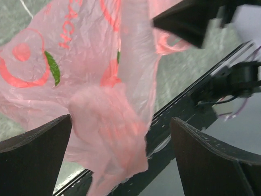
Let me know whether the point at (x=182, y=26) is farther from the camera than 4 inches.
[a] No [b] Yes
b

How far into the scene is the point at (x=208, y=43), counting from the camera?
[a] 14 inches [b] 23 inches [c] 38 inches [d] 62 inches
b

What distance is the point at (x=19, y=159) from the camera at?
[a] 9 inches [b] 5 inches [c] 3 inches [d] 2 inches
c

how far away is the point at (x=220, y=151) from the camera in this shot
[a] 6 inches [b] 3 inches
b

